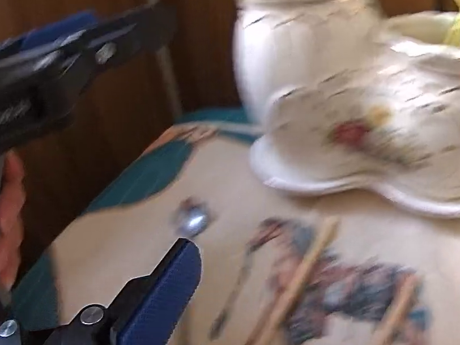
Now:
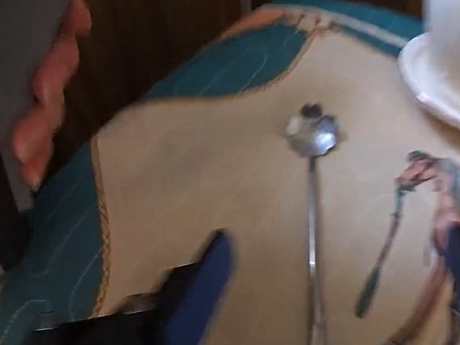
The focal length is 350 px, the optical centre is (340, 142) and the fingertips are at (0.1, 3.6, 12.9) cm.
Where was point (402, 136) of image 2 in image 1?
[259, 208]
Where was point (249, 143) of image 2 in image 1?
[148, 233]
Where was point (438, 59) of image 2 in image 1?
[267, 143]
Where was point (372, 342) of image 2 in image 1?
out of view
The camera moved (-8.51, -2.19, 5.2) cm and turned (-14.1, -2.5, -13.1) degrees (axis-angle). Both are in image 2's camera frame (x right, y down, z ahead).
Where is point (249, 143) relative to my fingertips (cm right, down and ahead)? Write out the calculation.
Same point in image 1: (148, 233)
Lens distortion: too large to triangulate
Depth ≈ 17.7 cm
Right of the camera = (x − centre x) × depth / focal length = (249 − 340) × 17.7 / 350 = -4.6 cm
Down from the camera = (y − centre y) × depth / focal length = (143 − 142) × 17.7 / 350 = 0.1 cm
From the fingertips = (right, down, depth) − fingertips = (-4.6, 0.1, 17.7) − (0.1, 3.6, 12.9) = (-4.7, -3.5, 4.8) cm
Would closing now pinch that exact spot? no
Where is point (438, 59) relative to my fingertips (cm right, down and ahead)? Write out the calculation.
Same point in image 1: (267, 143)
Lens distortion: small
Corrected for the turn = (267, 143) rotated by (14.1, 2.5, 13.1) degrees = (292, 41)
Disparity in x = 292 − 438 = -146 px
Pixels from centre = 292 − 340 = -48 px
Depth = (focal length × move right − pixels from centre × move ahead) / disparity = (350 × (-8.51) − (-48) × 5.2) / (-146) = (-2978.5 − (-249.6)) / (-146) = -2728.9 / (-146) = 18.7 cm
Right of the camera ≈ 5.5 cm
Down from the camera ≈ -4.7 cm
From the fingertips = (right, down, depth) − fingertips = (5.5, -4.7, 18.7) − (0.1, 3.6, 12.9) = (5.4, -8.3, 5.8) cm
Would closing now pinch that exact spot? no
